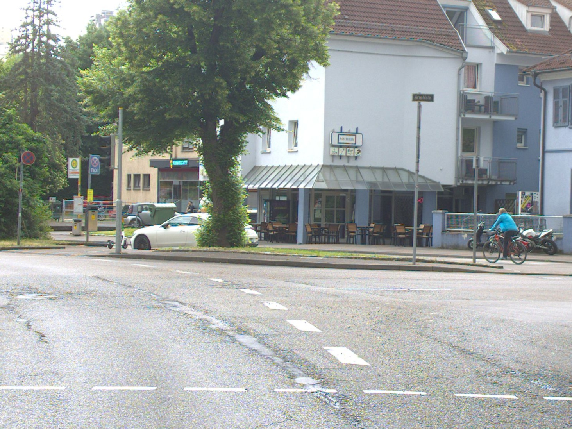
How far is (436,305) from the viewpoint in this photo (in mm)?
20327

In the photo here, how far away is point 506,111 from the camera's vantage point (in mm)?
60227

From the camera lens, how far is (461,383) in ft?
37.5

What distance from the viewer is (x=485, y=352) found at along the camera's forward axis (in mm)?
13944

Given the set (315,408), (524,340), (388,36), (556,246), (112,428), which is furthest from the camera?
(388,36)

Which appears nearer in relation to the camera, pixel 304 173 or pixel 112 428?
pixel 112 428

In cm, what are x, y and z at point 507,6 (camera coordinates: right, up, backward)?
(1033, 967, -6237)

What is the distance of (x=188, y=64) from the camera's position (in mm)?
38828

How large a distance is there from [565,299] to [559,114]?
3190 cm

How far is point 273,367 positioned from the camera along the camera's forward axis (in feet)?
39.1

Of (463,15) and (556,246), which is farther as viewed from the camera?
(463,15)

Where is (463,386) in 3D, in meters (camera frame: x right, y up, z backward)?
(1.48, -1.43, -11.15)

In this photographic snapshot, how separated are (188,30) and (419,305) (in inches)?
851

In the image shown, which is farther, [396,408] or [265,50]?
[265,50]

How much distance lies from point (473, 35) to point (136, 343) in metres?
50.9

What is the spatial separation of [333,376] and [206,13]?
22561 mm

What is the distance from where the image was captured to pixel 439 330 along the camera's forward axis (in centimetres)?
1624

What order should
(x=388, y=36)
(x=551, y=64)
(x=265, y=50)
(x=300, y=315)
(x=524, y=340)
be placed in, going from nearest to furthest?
(x=524, y=340)
(x=300, y=315)
(x=265, y=50)
(x=388, y=36)
(x=551, y=64)

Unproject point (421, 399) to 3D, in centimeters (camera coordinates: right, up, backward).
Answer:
(105, -142, -1032)

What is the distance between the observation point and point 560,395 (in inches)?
429

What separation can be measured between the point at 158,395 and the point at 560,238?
40.2 metres

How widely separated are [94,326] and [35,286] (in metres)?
6.77

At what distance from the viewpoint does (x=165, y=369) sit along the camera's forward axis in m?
11.7
